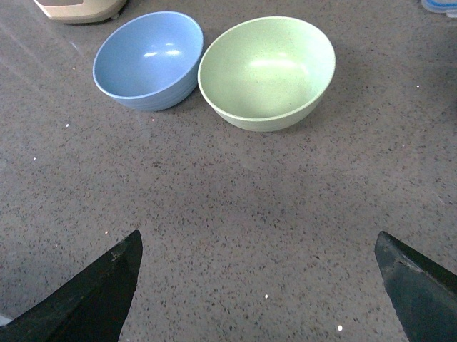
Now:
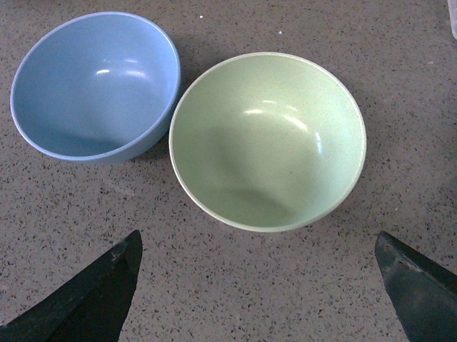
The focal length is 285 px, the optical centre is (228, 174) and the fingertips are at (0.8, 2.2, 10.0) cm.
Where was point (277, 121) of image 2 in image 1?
[276, 67]
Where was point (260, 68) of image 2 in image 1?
[259, 29]
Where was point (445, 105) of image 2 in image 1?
[410, 44]
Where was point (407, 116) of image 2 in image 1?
[379, 56]
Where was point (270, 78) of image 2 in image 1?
[267, 35]
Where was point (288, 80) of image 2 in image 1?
[280, 35]
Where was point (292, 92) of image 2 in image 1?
[284, 43]
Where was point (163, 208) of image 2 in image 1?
[196, 140]
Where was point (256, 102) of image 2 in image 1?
[260, 55]
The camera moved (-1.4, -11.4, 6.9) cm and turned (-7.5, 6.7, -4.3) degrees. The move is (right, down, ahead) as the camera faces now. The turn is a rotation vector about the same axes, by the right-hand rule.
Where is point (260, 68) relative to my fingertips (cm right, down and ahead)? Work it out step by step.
Match in image 1: (259, 29)
Lens distortion: small
With the camera's turn undone = (259, 29) rotated by (7.5, -6.7, 4.3) degrees = (240, -18)
Shift in y = -18 - 68 = -86 px
Pixels from centre = -18 - 174 = -192 px
Depth = (focal length * move down - pixels from centre * move ahead) / shift = (285 * (-11.4) - (-192) * 6.9) / (-86) = (-3249 - (-1324.8)) / (-86) = -1924.2 / (-86) = 22.4 cm
Right of the camera = (x - centre x) * depth / focal length = (260 - 228) * 22.4 / 285 = 2.5 cm
Down from the camera = (y - centre y) * depth / focal length = (68 - 174) * 22.4 / 285 = -8.3 cm
From the fingertips = (right, down, depth) - fingertips = (2.5, -8.3, 22.4) - (0.8, 2.2, 10.0) = (1.7, -10.5, 12.4) cm
Between the fingers? no
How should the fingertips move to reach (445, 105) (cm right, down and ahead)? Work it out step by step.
Match in image 1: (410, 44)
Lens distortion: small
With the camera's turn undone = (410, 44) rotated by (7.5, -6.7, 4.3) degrees = (386, 20)
Shift in y = 20 - 105 = -85 px
Pixels from centre = 20 - 174 = -154 px
Depth = (focal length * move down - pixels from centre * move ahead) / shift = (285 * (-11.4) - (-154) * 6.9) / (-85) = (-3249 - (-1062.6)) / (-85) = -2186.4 / (-85) = 25.7 cm
Right of the camera ~ 19.8 cm
Down from the camera ~ -6.4 cm
From the fingertips = (right, down, depth) - fingertips = (19.8, -6.4, 25.7) - (0.8, 2.2, 10.0) = (19.0, -8.6, 15.7) cm
Between the fingers? no
